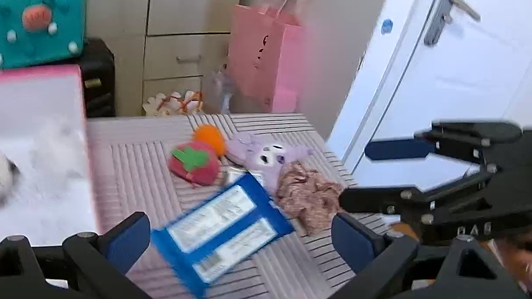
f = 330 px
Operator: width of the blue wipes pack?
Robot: approx. 7.1 cm
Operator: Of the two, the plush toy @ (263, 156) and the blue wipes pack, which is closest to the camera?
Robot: the blue wipes pack
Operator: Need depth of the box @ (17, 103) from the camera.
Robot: approx. 34.3 cm
